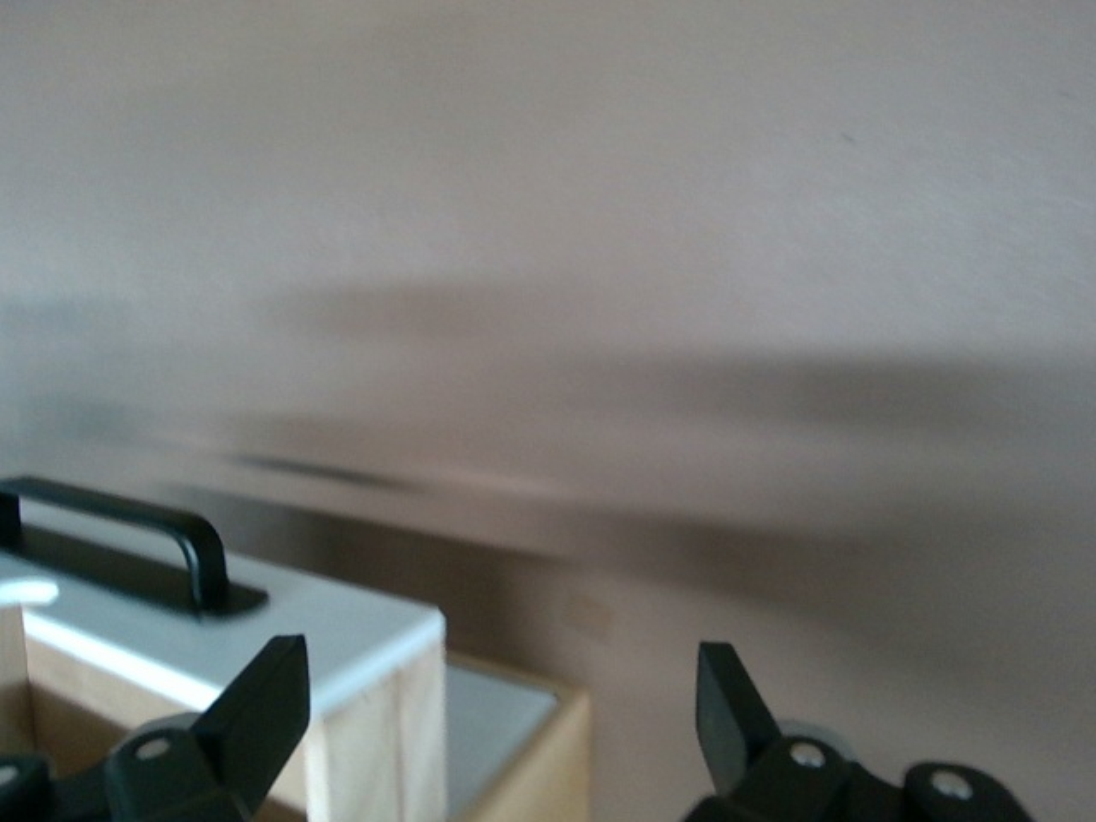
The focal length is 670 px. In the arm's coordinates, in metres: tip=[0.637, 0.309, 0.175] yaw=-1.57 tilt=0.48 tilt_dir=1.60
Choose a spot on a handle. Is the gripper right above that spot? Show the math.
Handle: pixel (199, 543)
Spot straight below the gripper: (696, 493)
Error right in the image ≈ -0.158 m
Error up in the image ≈ -0.003 m
Image right, in the arm's axes = (cos(yaw), sin(yaw)) = (cos(-1.57), sin(-1.57)) = (0.001, -1.000)
Image up, in the arm's axes = (-sin(yaw), cos(yaw)) = (1.000, 0.001)
Move = error right * image right + error up * image up = -0.158 * (0.001, -1.000) + (-0.003) * (1.000, 0.001) = (-0.003, 0.158) m
New position = tip + move = (0.637, 0.309) + (-0.003, 0.158) = (0.634, 0.467) m
Distance to move = sqrt((-0.003)^2 + 0.158^2) = 0.158 m
Lined up (within 0.02 m)? 0.158 >= 0.02, so no
